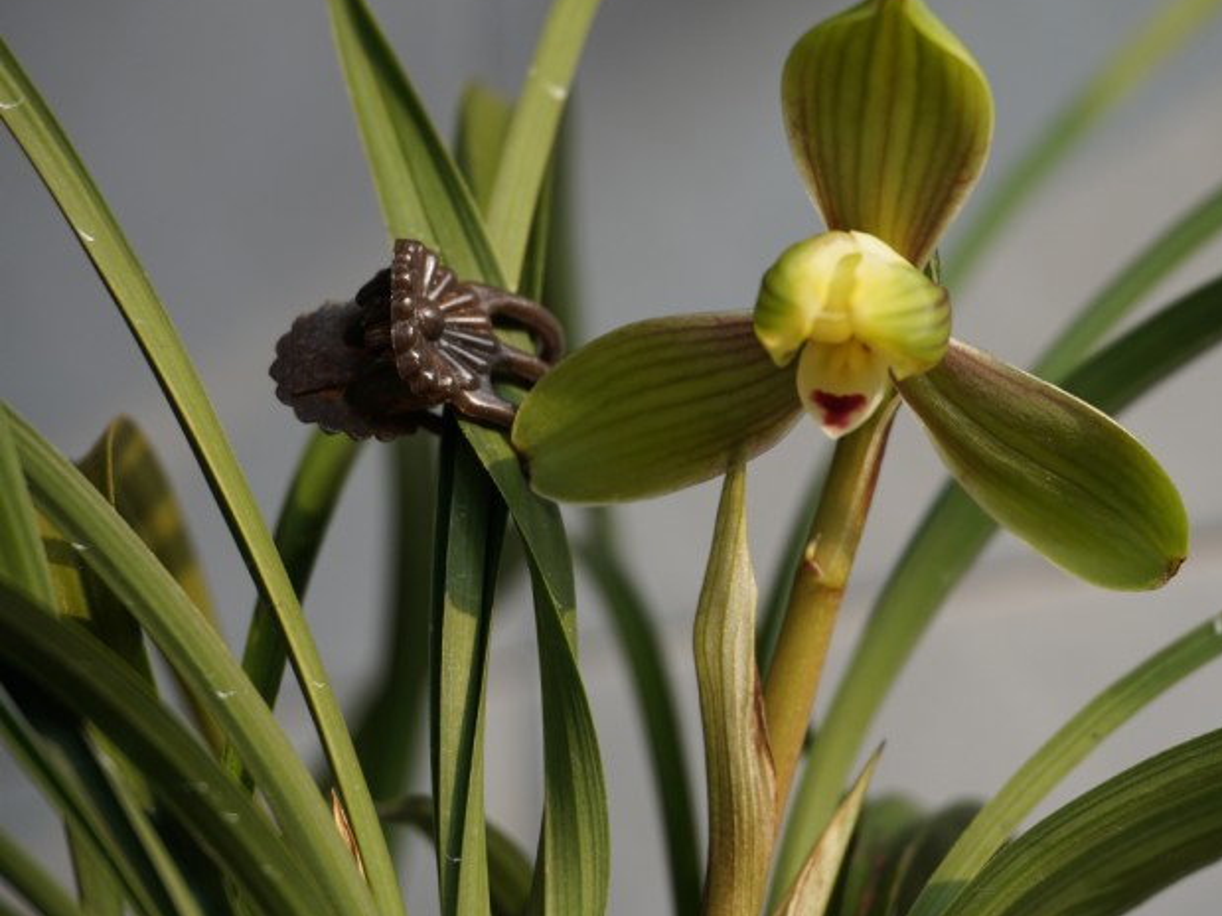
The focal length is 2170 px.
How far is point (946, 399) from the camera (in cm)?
15.8
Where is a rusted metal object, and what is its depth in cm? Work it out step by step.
Location: (411, 352)
Edges: (273, 376), (557, 324)
Size in pixels = √((557 − 273)² + (376 − 324)²) = 289 px
Actual size ≈ 2.2 cm
Distance from the camera = focal length × actual size / size in pixels = 2170 × 2.2 / 289 = 16.5 cm
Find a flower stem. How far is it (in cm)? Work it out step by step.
Location: (820, 591)
Edges: (776, 816), (891, 397)
Size in pixels = √((891 − 776)² + (816 − 397)²) = 434 px
Actual size ≈ 3.3 cm
Distance from the camera = focal length × actual size / size in pixels = 2170 × 3.3 / 434 = 16.5 cm
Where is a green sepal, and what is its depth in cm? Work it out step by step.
Location: (654, 409)
Edges: (518, 451), (792, 368)
Size in pixels = √((792 − 518)² + (451 − 368)²) = 286 px
Actual size ≈ 2.1 cm
Distance from the camera = focal length × actual size / size in pixels = 2170 × 2.1 / 286 = 15.9 cm
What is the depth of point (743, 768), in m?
0.15
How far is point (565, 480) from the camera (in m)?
0.16
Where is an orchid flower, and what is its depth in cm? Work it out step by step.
Location: (861, 330)
Edges: (630, 324), (1181, 508)
Size in pixels = √((1181 − 630)² + (508 − 324)²) = 581 px
Actual size ≈ 4.2 cm
Distance from the camera = focal length × actual size / size in pixels = 2170 × 4.2 / 581 = 15.7 cm
